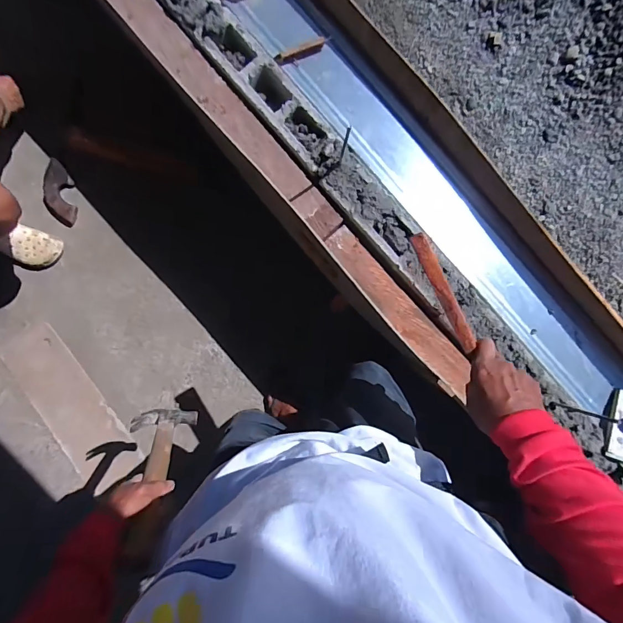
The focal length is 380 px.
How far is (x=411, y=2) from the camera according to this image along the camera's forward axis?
105.1 cm

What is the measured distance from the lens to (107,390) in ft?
3.912

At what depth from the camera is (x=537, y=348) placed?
86.3 cm

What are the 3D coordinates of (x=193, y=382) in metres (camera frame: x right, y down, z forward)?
(-0.375, 0.226, 1.219)

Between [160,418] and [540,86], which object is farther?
[540,86]

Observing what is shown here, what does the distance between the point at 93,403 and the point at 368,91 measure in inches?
45.64

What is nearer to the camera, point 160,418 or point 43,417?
point 160,418

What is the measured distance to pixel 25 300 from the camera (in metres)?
1.159

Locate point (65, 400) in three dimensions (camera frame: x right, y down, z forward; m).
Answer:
(-0.759, 0.275, 1.182)

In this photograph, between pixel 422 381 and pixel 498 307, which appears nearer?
pixel 498 307

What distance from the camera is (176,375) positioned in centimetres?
121.1

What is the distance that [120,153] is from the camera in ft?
3.569

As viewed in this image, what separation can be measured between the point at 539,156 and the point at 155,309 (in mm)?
1247

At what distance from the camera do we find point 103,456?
1209mm

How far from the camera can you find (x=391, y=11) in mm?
1050

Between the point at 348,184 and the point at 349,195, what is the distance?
0.078 ft

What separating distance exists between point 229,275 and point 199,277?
0.092m

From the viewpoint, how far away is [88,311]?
3.807ft

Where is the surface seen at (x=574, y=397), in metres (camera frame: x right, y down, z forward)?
(0.595, 0.195, 0.871)

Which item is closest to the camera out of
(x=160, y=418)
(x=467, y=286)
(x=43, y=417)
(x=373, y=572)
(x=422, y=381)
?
(x=373, y=572)

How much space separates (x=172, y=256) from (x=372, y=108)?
0.714m

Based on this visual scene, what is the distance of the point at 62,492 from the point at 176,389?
46.1cm

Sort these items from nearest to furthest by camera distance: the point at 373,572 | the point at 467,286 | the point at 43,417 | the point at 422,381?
the point at 373,572
the point at 467,286
the point at 422,381
the point at 43,417
